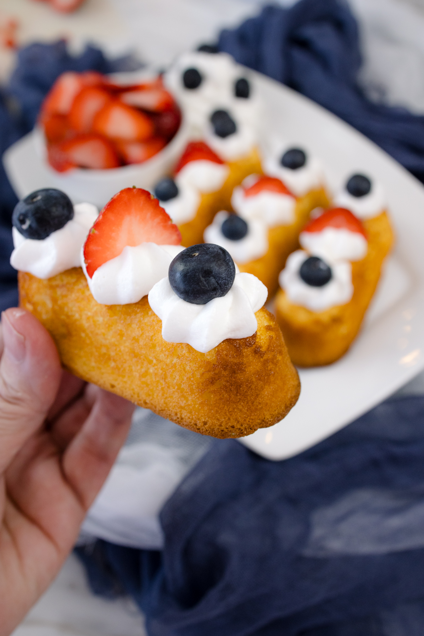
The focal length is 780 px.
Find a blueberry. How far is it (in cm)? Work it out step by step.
Location: (201, 273)
Edge pixels: (170, 284), (233, 262)
Apparent span = √((233 - 170)² + (284 - 262)²) = 67 px
Physical span ≈ 1.6 cm
Distance = focal length × physical span / apparent span = 780 × 1.6 / 67 = 18.6 cm
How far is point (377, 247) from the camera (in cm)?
33.3
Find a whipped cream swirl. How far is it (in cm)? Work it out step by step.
Location: (209, 313)
Edge pixels: (161, 318), (262, 305)
Apparent span = √((262 - 161)² + (318 - 305)²) = 102 px
Physical span ≈ 2.5 cm
Distance = focal length × physical span / apparent span = 780 × 2.5 / 102 = 19.1 cm
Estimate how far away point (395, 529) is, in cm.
28.3
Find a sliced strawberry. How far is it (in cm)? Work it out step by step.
Location: (127, 228)
Edge pixels: (84, 249), (164, 210)
Apparent span = √((164 - 84)² + (249 - 210)²) = 89 px
Physical span ≈ 2.3 cm
Distance = focal length × physical span / apparent span = 780 × 2.3 / 89 = 20.2 cm
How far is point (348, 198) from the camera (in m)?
0.333
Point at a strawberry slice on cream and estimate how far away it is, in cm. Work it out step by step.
Location: (335, 236)
Edge pixels: (300, 233), (366, 239)
Apparent span = √((366 - 300)² + (239 - 233)²) = 66 px
Physical span ≈ 2.7 cm
Distance = focal length × physical span / apparent span = 780 × 2.7 / 66 = 31.9 cm
